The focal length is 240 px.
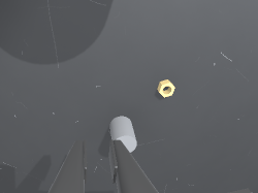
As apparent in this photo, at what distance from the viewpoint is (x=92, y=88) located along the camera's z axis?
0.673 ft

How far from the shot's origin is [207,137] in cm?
25.8

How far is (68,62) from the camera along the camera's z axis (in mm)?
190

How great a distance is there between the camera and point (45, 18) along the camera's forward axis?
16.9 cm

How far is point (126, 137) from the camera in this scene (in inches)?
7.90

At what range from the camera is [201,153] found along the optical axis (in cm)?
26.9

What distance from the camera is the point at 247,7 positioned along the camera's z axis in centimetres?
19.1

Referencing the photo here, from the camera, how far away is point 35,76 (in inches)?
7.52

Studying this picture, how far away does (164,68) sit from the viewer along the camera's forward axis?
0.680 ft
